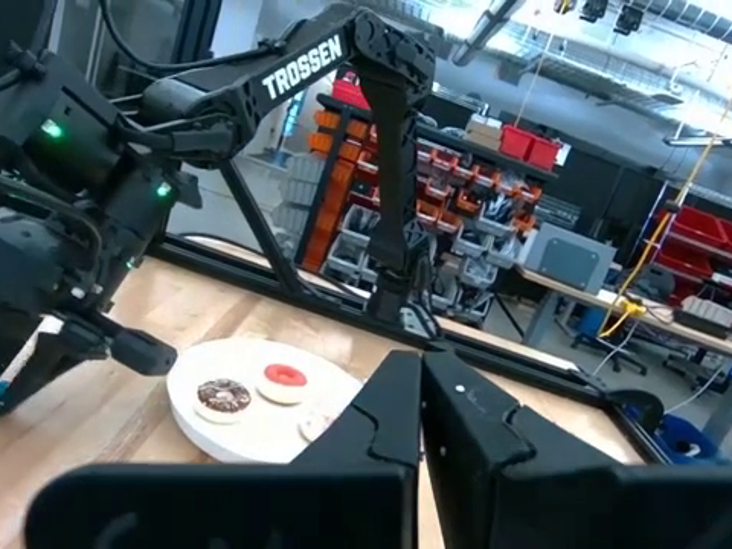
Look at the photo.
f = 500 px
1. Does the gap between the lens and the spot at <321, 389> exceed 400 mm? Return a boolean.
true
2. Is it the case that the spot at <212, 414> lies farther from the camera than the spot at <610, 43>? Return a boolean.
false
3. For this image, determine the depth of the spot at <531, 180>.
Approximately 2165 mm.
